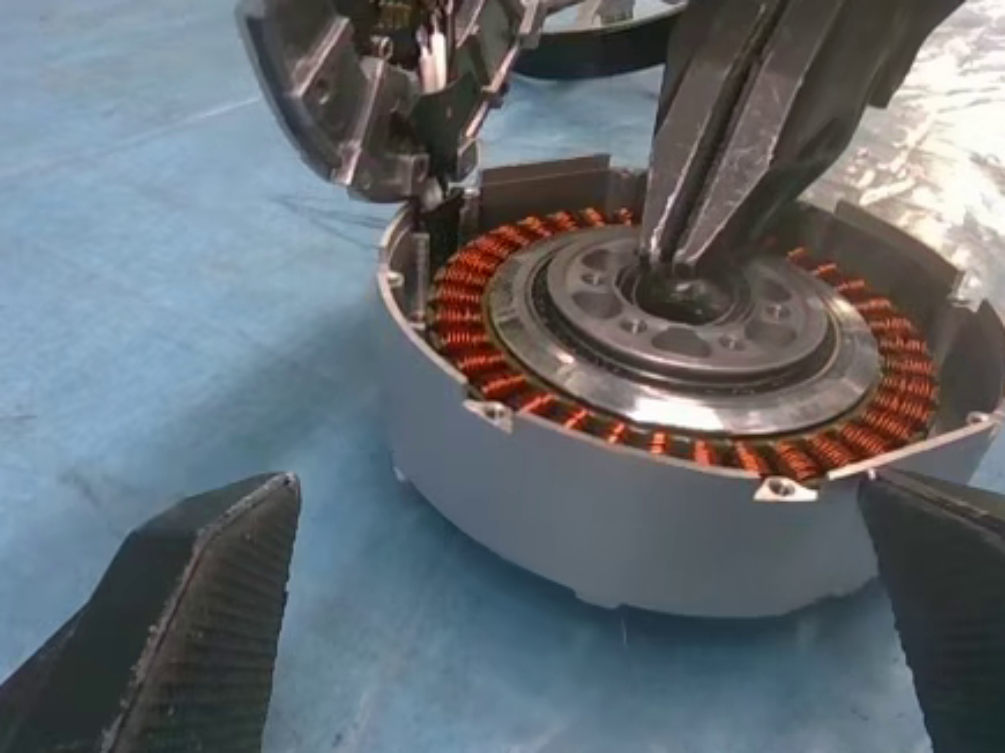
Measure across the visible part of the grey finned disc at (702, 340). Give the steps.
Actual size ~ 5.9 cm
Edge pixels: (488, 295), (879, 377)
Size in pixels = sqrt((879 - 488)**2 + (377 - 295)**2) = 400 px
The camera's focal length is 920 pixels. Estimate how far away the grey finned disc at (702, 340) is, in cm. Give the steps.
Depth = focal length * actual size / size in pixels = 920 * 5.9 / 400 = 13.6 cm
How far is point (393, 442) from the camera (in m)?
0.138
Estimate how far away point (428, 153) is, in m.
0.146
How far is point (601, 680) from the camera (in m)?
0.123
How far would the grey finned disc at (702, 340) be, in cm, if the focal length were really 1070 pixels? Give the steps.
Depth = focal length * actual size / size in pixels = 1070 * 5.9 / 400 = 15.8 cm
